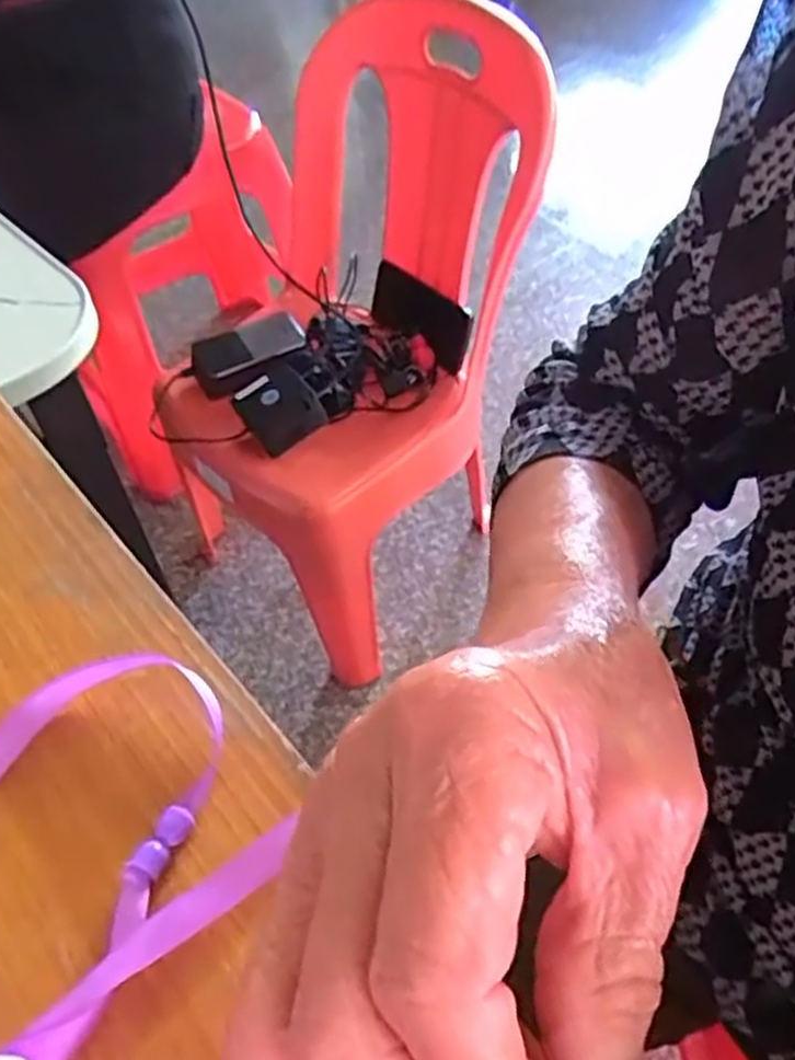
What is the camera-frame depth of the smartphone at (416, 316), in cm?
108.9
